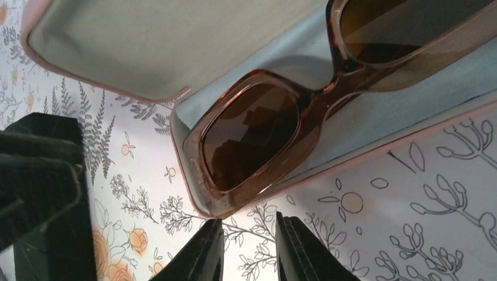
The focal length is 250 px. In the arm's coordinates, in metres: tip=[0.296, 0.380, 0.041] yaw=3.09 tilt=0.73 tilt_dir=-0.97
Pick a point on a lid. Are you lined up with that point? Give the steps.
Lid: pixel (149, 48)
Where the gripper would land if it went straight down: (286, 218)
Offset right in the image ≈ -0.049 m
Offset up in the image ≈ 0.082 m
Image right, in the arm's axes = (cos(yaw), sin(yaw)) = (cos(3.09), sin(3.09)) = (-0.999, 0.052)
Image up, in the arm's axes = (-sin(yaw), cos(yaw)) = (-0.052, -0.999)
Move = offset right × image right + offset up × image up = -0.049 × (-0.999, 0.052) + 0.082 × (-0.052, -0.999) = (0.045, -0.084) m
Goal = tip + move = (0.296, 0.380) + (0.045, -0.084) = (0.341, 0.296) m
Distance to move = √(0.045² + (-0.084)²) = 0.095 m
Lined up (within 0.02 m)? 0.095 ≥ 0.02, so no
